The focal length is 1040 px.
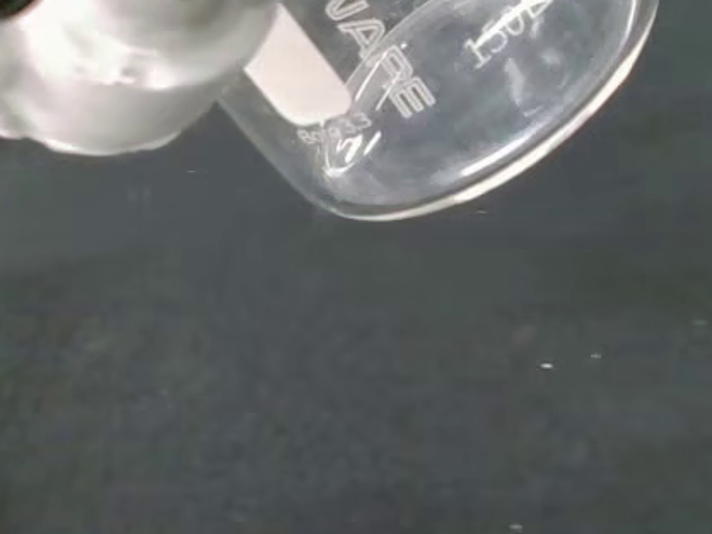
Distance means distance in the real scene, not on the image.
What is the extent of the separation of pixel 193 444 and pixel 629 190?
10.8 cm

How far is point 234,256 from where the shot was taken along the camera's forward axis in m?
0.26

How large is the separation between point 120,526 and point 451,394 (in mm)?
68

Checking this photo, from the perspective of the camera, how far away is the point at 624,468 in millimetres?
174

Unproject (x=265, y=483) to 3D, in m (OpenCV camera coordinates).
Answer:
(-0.017, 0.041, 0.198)

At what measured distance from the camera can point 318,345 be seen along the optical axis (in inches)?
8.76

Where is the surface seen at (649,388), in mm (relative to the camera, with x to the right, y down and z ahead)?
(53, 22, 185)

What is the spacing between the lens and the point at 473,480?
18.2 cm

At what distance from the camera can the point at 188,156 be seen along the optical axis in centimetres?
30.2

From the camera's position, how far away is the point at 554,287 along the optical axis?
213 mm

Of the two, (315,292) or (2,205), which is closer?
(315,292)

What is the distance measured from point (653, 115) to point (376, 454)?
111 mm

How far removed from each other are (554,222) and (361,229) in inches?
1.87

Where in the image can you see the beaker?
(468, 57)

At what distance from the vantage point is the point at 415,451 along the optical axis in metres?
0.19

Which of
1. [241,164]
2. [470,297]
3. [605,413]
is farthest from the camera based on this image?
[241,164]

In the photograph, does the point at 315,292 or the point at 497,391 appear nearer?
the point at 497,391

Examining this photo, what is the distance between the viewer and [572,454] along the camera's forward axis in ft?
0.59
